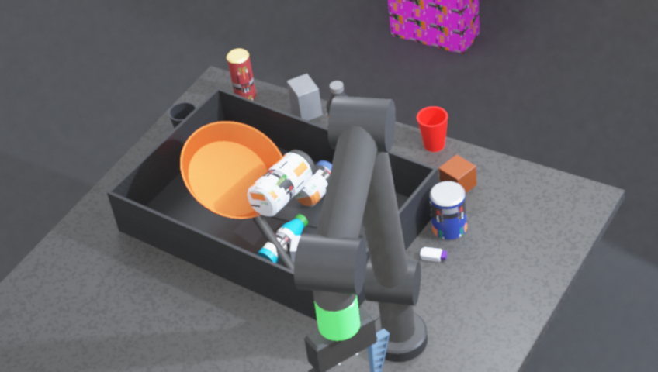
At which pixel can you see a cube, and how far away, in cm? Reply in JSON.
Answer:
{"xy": [458, 173], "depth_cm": 288.0}

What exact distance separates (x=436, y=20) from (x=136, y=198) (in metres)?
1.57

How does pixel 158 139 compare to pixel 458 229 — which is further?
pixel 158 139

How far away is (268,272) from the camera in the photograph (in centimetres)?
268.2

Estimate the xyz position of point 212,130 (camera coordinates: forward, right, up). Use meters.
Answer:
(2.909, -0.258, 0.123)

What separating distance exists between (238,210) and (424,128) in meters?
0.46

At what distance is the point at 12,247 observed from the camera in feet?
12.53

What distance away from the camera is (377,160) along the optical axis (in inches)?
85.14

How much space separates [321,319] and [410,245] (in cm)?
80.0

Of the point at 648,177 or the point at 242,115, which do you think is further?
the point at 648,177

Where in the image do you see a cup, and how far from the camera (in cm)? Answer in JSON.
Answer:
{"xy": [433, 128], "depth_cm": 296.1}

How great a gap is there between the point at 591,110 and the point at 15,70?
1.91 meters

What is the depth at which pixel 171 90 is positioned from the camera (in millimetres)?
4269

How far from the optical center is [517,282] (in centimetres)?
271.0

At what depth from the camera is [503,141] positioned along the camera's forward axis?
3.92m

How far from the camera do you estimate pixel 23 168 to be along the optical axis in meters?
4.07

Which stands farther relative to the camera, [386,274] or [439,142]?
[439,142]

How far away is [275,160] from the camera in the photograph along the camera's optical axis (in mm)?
2928

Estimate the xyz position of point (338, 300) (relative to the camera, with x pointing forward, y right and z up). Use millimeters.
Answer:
(2004, 15, -174)
